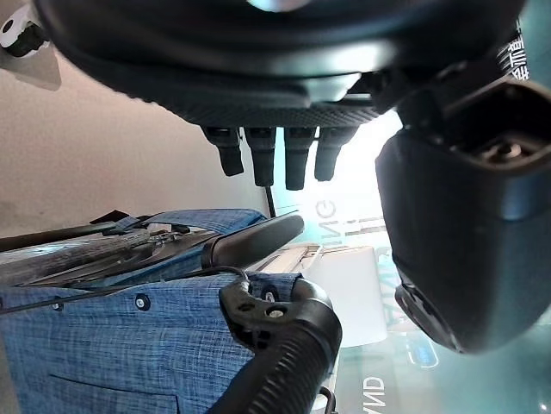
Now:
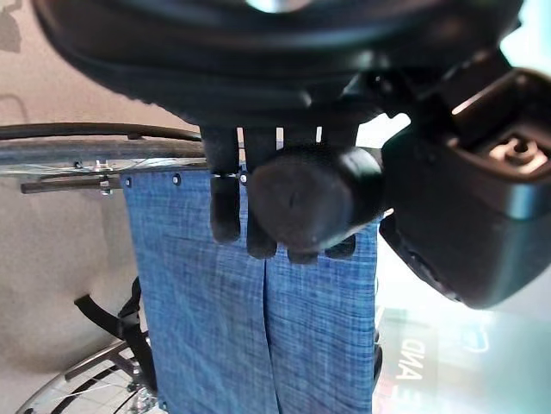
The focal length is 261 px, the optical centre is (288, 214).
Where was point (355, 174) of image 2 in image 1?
moved
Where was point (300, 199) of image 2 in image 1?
moved
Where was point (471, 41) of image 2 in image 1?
on the gripper
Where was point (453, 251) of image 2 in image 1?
on the gripper
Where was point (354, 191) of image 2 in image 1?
moved
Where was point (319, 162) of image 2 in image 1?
moved
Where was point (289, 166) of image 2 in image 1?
moved
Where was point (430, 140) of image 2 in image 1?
on the gripper
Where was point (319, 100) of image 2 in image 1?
on the gripper
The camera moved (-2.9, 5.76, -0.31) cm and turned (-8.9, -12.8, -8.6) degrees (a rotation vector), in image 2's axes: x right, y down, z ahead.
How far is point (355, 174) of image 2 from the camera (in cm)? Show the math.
In image 1: it moved, so can't triangulate
Depth: about 7.4 cm
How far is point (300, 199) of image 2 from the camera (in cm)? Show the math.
In image 1: it moved, so can't triangulate
Depth: about 7.7 cm
